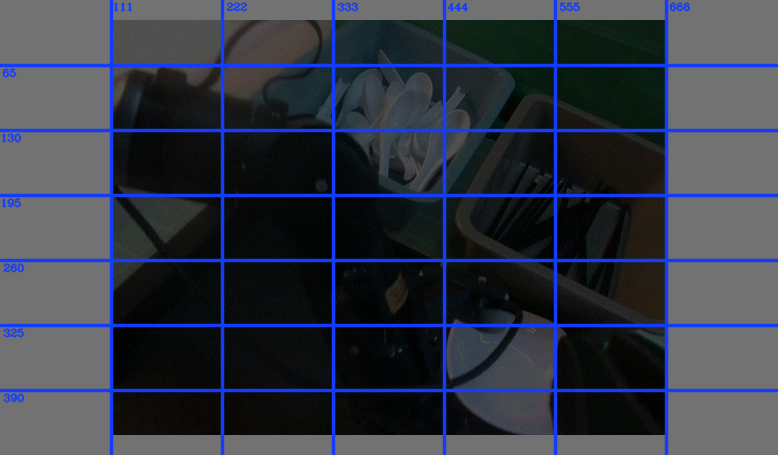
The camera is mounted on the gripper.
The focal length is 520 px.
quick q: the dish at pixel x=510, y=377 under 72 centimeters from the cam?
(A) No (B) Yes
B
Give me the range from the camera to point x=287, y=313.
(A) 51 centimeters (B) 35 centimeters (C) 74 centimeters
A
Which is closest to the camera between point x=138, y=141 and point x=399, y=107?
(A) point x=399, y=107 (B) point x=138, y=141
B
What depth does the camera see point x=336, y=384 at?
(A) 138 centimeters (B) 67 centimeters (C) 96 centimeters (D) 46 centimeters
D
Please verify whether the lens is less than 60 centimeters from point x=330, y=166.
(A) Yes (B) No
A
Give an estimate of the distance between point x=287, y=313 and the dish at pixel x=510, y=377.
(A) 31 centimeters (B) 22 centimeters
B
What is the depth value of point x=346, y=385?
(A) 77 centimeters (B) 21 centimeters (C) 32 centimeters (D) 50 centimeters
C
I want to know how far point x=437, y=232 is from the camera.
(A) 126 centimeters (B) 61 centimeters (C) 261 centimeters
B
